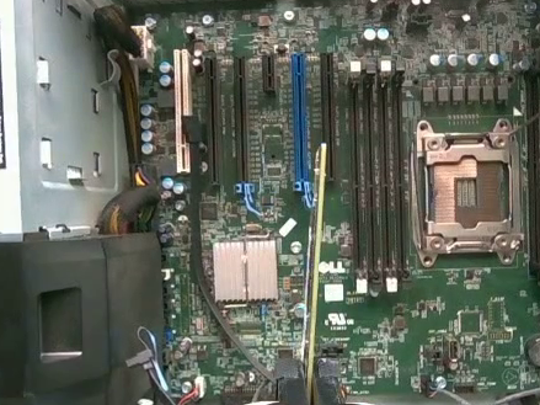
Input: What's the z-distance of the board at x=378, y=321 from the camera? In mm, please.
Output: 344 millimetres
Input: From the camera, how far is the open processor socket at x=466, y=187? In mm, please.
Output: 340 millimetres
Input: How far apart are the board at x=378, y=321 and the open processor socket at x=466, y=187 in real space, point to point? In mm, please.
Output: 114 millimetres
